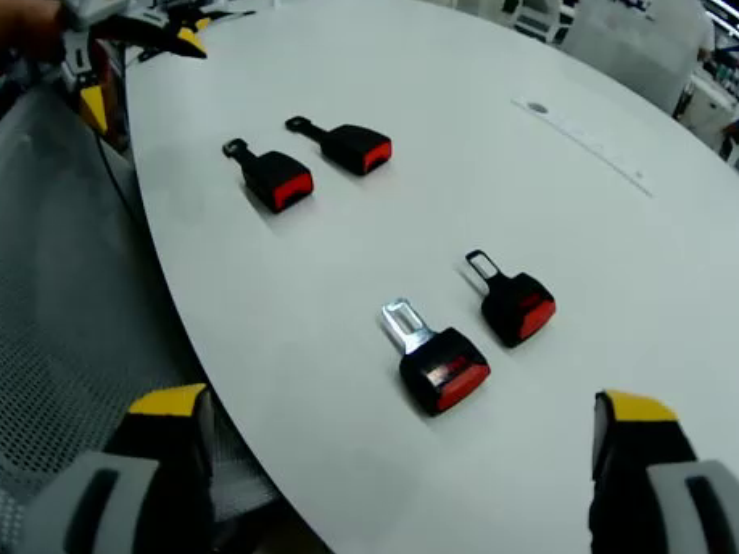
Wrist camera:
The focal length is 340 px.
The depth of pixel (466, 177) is 14.2 inches.
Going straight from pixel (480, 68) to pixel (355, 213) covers 20.2 inches.
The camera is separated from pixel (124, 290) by 10.3 inches.
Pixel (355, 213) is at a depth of 12.7 inches.
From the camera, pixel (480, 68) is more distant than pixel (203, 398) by 19.0 inches.
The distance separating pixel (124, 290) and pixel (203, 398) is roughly 9.4 inches.
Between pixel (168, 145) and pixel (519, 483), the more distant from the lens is pixel (168, 145).
